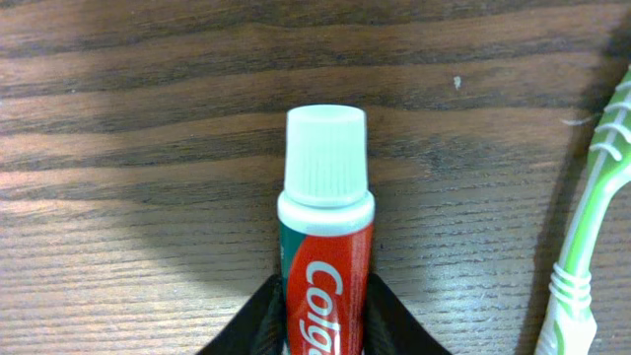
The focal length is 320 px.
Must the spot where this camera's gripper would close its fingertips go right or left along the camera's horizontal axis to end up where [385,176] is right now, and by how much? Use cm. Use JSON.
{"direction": "right", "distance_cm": 1.8}

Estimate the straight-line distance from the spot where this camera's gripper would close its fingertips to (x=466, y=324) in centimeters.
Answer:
5.0

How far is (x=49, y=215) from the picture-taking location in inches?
3.51

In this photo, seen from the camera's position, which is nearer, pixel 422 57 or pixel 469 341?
pixel 422 57

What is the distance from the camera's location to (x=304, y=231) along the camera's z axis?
0.242ft

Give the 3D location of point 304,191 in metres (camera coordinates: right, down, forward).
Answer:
(-0.003, 0.003, 0.074)

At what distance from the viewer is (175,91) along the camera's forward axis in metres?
0.08

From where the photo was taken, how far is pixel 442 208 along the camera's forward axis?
8.6 cm

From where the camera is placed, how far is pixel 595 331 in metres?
0.10

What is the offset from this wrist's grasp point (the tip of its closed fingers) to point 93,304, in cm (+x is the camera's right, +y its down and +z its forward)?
(-7.0, 0.6, 0.4)

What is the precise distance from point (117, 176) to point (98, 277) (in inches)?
1.39

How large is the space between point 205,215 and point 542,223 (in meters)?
0.09

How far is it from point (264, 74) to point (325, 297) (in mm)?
55

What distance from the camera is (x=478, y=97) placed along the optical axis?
0.08 m

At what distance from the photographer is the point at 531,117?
77 millimetres

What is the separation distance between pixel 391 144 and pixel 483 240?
3.9 cm

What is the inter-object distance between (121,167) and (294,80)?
0.167 feet

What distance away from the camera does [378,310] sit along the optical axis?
7.3cm

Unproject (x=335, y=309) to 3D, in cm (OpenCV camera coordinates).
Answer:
(0.4, 3.2, 7.7)

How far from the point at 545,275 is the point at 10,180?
0.500ft

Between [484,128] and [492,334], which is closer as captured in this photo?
[484,128]

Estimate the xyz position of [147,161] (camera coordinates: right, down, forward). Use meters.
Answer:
(-0.044, -0.004, 0.083)

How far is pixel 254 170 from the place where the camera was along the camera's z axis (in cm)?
8.3

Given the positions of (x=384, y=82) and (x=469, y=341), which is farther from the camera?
(x=469, y=341)

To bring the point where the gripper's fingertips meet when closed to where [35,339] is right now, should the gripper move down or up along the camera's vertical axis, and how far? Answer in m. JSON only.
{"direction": "down", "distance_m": 0.020}
